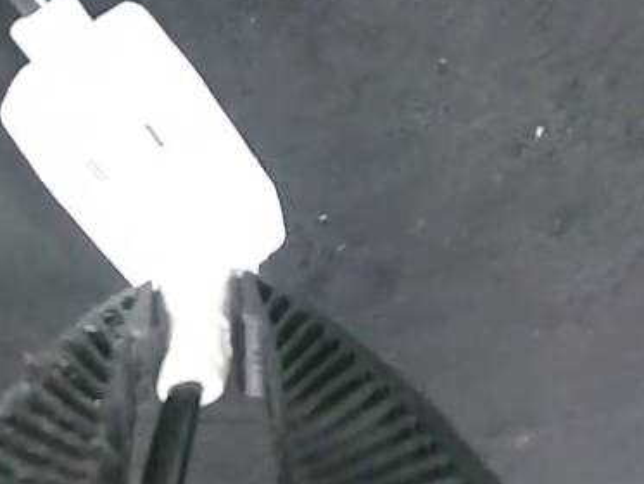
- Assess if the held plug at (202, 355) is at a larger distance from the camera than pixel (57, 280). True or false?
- false
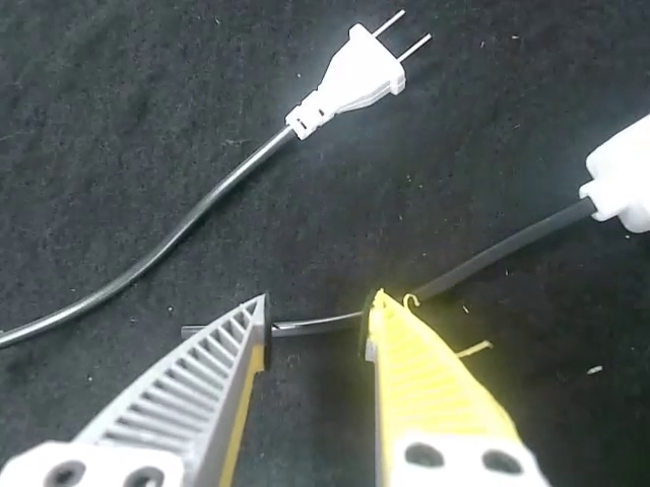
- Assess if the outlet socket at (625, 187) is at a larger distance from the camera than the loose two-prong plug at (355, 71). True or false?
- false
